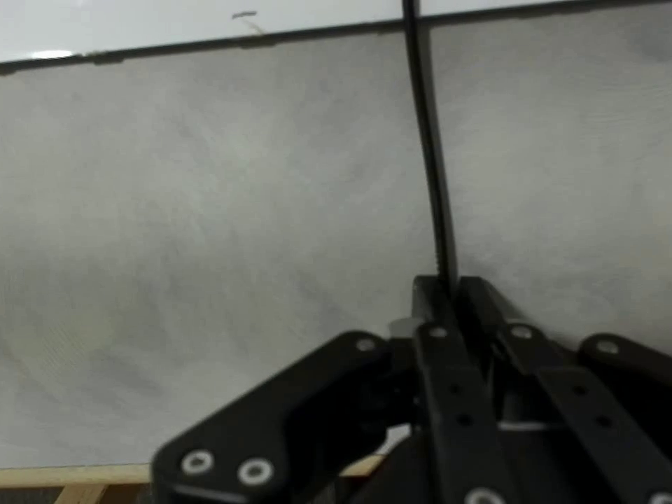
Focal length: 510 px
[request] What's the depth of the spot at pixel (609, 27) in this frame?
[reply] approx. 155 mm
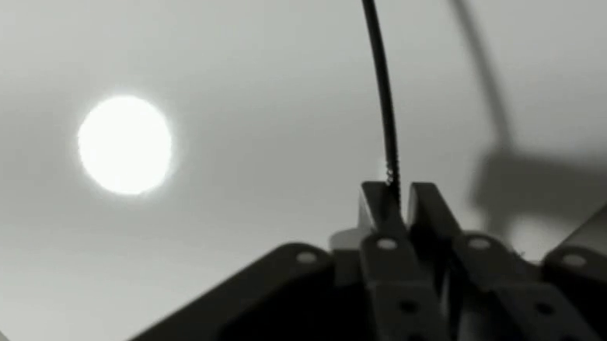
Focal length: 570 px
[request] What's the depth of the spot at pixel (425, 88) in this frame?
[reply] approx. 209 mm
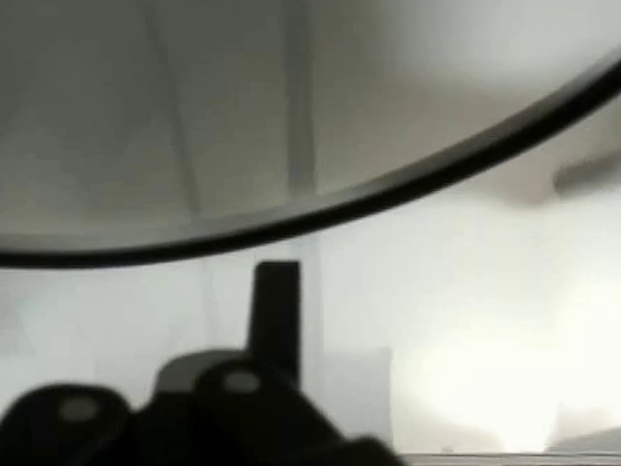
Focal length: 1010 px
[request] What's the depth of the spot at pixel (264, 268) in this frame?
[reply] approx. 156 mm
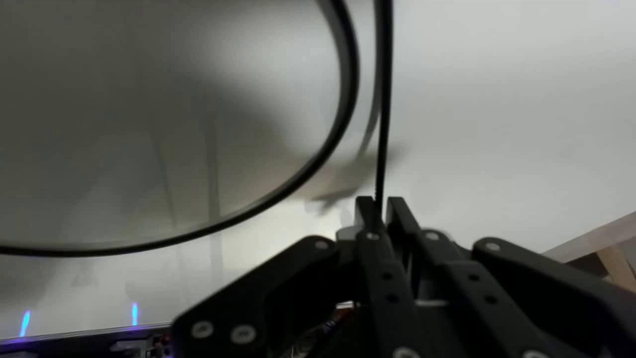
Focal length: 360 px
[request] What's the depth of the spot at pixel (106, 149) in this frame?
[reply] approx. 131 mm
